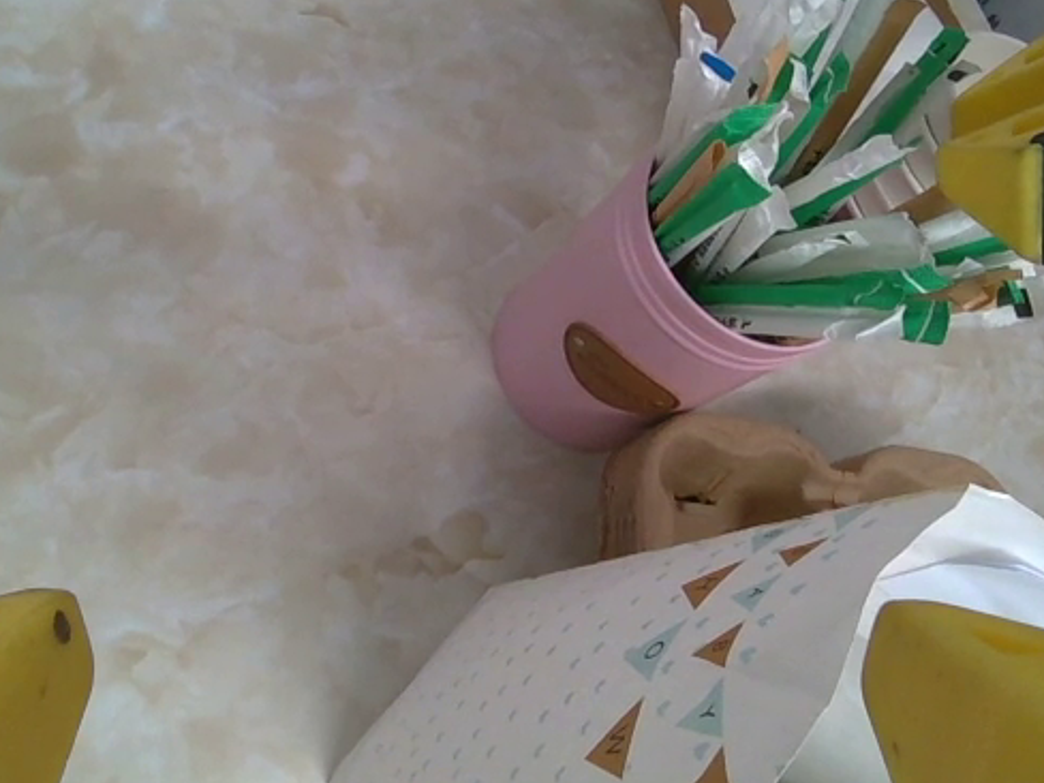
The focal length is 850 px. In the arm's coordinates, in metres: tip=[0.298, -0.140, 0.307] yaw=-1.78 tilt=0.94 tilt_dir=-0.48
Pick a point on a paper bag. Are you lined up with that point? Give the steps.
Paper bag: at (640, 696)
Spot straight below the gripper: (220, 697)
Gap right in the image ~ 0.064 m
Gap up in the image ~ -0.004 m
Image right, in the arm's axes = (cos(yaw), sin(yaw)) = (cos(-1.78), sin(-1.78)) = (-0.208, -0.978)
Image up, in the arm's axes = (-sin(yaw), cos(yaw)) = (0.978, -0.208)
Move = gap right * image right + gap up * image up = 0.064 * (-0.208, -0.978) + (-0.004) * (0.978, -0.208) = (-0.017, -0.062) m
Goal = tip + move = (0.298, -0.140) + (-0.017, -0.062) = (0.281, -0.202) m
Distance to move = sqrt((-0.017)**2 + (-0.062)**2) = 0.064 m
Lined up (within 0.02 m)? 0.064 >= 0.02, so no
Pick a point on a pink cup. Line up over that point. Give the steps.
Pink cup: at (602, 345)
Spot straight below the gripper: (220, 697)
Gap right in the image ~ 0.128 m
Gap up in the image ~ 0.135 m
Image right, in the arm's axes = (cos(yaw), sin(yaw)) = (cos(-1.78), sin(-1.78)) = (-0.208, -0.978)
Image up, in the arm's axes = (-sin(yaw), cos(yaw)) = (0.978, -0.208)
Move = gap right * image right + gap up * image up = 0.128 * (-0.208, -0.978) + 0.135 * (0.978, -0.208) = (0.105, -0.153) m
Goal = tip + move = (0.298, -0.140) + (0.105, -0.153) = (0.403, -0.293) m
Distance to move = sqrt(0.105**2 + (-0.153)**2) = 0.186 m
Lined up to begin with (within 0.02 m)? 0.186 >= 0.02, so no
